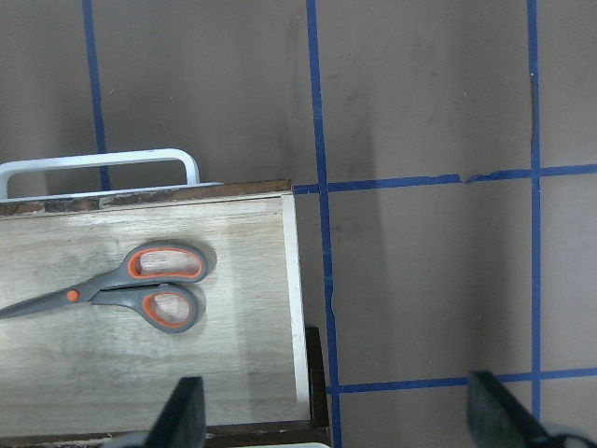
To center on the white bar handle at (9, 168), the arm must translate left.
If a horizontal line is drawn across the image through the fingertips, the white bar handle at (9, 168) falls above it.
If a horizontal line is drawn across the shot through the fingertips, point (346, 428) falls below it.
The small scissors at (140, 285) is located 26.1 cm from the end effector's fingertips.
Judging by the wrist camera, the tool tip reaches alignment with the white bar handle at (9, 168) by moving up.
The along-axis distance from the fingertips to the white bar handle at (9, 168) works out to 19.0 cm.
